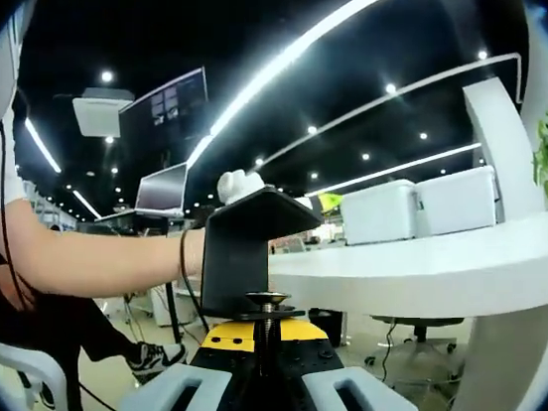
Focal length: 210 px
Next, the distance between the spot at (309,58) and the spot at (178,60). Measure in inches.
~63.0 inches
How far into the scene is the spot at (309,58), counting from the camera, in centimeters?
~214.9 centimeters
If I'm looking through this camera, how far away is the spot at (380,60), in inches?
~79.6 inches
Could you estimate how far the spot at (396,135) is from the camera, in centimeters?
~370.2 centimeters
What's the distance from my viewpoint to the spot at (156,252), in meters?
~0.226 meters
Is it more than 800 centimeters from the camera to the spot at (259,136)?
nope
